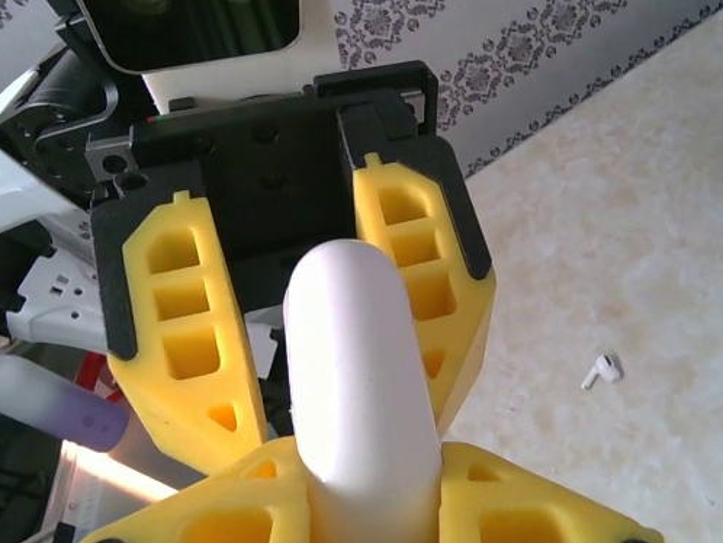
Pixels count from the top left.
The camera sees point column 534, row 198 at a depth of 24 in.
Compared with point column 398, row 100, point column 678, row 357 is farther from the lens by 11 in.
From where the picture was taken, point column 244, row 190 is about 6 in away.
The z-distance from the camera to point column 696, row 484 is 15 in.
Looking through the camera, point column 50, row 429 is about 30 in away.
